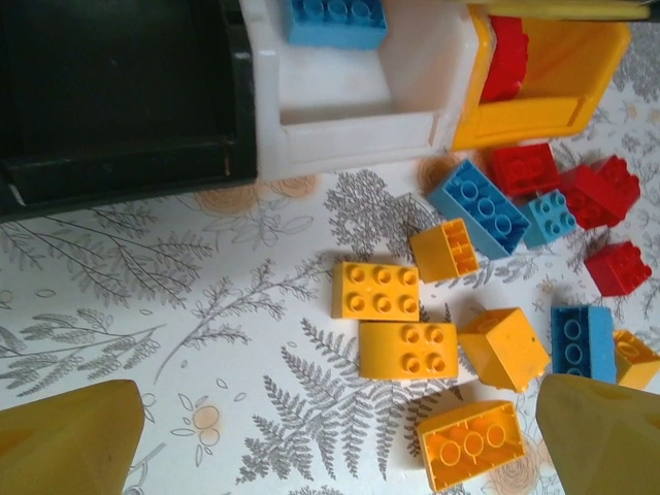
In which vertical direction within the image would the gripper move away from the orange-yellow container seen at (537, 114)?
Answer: Down
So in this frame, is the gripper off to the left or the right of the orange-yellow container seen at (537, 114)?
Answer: Left
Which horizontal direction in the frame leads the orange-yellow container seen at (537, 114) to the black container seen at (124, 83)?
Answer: Left
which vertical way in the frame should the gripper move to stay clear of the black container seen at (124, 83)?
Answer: Down
